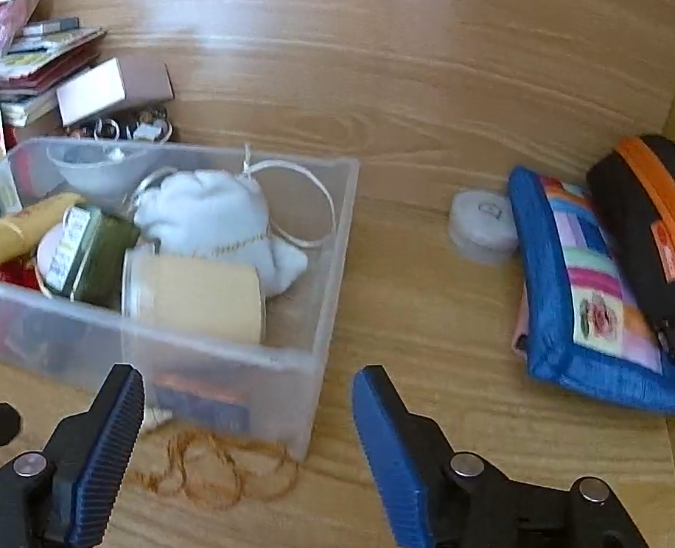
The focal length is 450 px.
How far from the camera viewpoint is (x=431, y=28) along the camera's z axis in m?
0.300

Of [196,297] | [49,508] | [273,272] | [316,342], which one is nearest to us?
[49,508]

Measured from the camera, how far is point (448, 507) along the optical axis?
0.073 m

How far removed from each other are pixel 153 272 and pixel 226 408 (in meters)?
0.069

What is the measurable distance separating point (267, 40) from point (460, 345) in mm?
265

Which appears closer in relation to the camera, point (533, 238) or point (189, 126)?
point (533, 238)

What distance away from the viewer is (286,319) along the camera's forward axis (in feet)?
0.897

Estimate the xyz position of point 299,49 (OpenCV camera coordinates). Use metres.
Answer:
(-0.024, -0.175, 0.325)

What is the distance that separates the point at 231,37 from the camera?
326 mm

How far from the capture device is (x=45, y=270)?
23.3 cm

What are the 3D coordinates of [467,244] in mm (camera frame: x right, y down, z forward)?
(101, -22, 342)

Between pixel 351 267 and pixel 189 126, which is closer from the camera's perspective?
pixel 351 267

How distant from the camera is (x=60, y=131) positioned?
1.059ft

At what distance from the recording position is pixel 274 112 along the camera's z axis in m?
0.360

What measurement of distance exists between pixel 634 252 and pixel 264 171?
0.234m

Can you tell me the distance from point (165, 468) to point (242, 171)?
0.602 ft

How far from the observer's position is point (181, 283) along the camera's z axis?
0.648 ft

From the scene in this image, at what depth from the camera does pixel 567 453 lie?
222 millimetres

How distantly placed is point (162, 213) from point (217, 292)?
0.069 m

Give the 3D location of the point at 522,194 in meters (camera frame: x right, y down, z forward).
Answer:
(0.141, -0.057, 0.321)

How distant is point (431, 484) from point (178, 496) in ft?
0.496

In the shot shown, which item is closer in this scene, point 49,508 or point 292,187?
point 49,508

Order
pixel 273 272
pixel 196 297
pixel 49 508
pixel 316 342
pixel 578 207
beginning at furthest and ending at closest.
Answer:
pixel 578 207 → pixel 273 272 → pixel 196 297 → pixel 316 342 → pixel 49 508
